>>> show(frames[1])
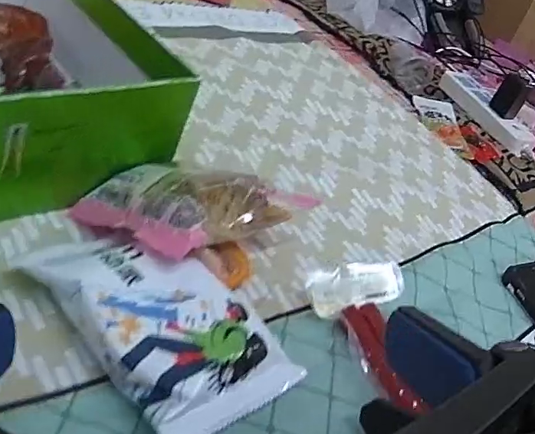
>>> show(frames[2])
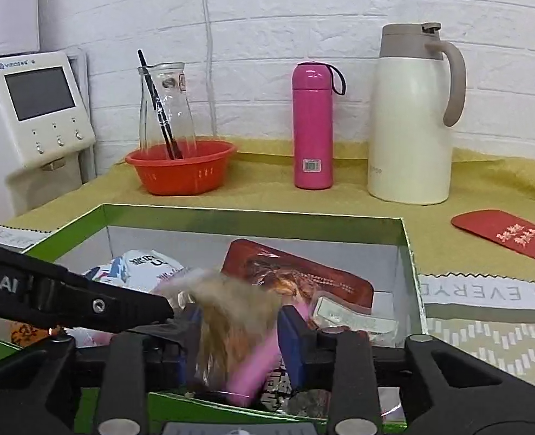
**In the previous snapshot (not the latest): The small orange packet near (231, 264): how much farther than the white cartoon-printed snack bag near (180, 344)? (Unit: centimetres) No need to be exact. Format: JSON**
{"value_cm": 7}

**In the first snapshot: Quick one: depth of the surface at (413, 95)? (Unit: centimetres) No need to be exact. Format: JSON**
{"value_cm": 79}

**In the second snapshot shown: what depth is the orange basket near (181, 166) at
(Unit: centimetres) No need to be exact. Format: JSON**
{"value_cm": 58}

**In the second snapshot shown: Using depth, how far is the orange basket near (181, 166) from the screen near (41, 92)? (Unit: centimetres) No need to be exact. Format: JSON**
{"value_cm": 36}

